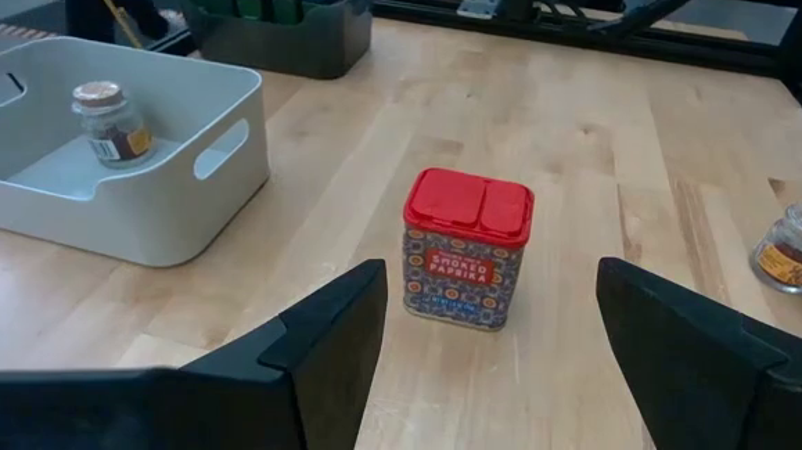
Not the length, the width: how wide is the red tin? Tell me briefly. Around 6.1 centimetres across.
Checking: how far is the red tin from my camera right now? Tell me briefly. It's roughly 22.8 centimetres from the lens.
